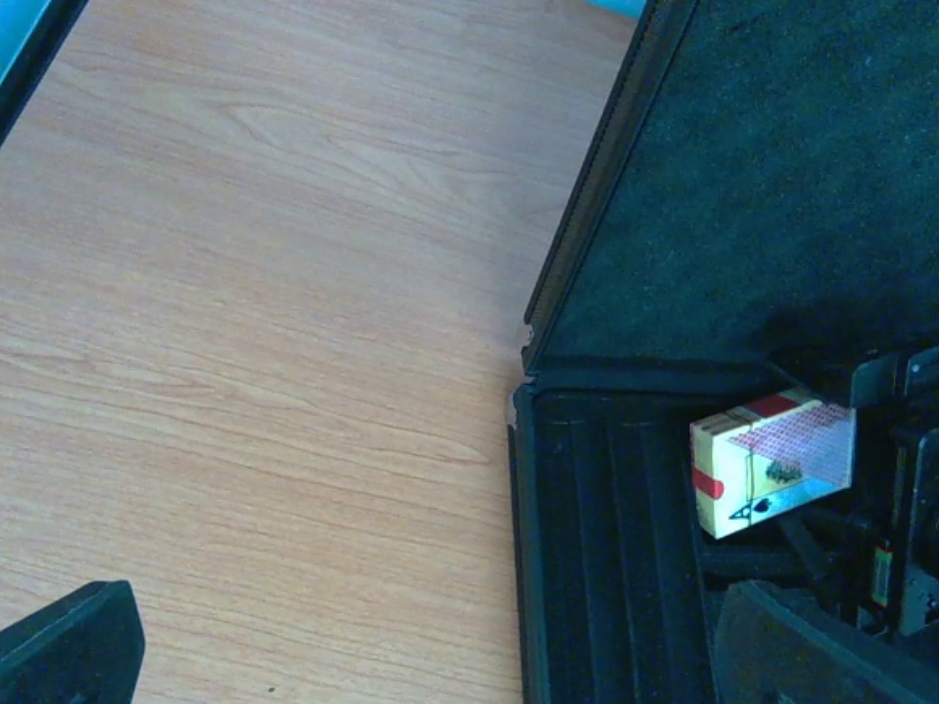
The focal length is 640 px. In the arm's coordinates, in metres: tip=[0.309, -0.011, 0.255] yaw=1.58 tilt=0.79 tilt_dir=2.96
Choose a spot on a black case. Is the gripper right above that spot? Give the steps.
Black case: pixel (756, 209)
Going straight down, the gripper lands at: (339, 615)
Gap right in the picture ≈ 0.161 m
Gap up in the picture ≈ 0.164 m
Picture right, in the arm's axes = (cos(yaw), sin(yaw)) = (cos(1.58), sin(1.58)) = (-0.009, 1.000)
Picture up, in the arm's axes = (-sin(yaw), cos(yaw)) = (-1.000, -0.009)
Move = gap right × picture right + gap up × picture up = 0.161 × (-0.009, 1.000) + 0.164 × (-1.000, -0.009) = (-0.165, 0.160) m
Target = tip + move = (0.309, -0.011) + (-0.165, 0.160) = (0.144, 0.149) m
Distance to move = √((-0.165)² + 0.160²) = 0.230 m
Lined up (within 0.02 m)? 0.230 ≥ 0.02, so no
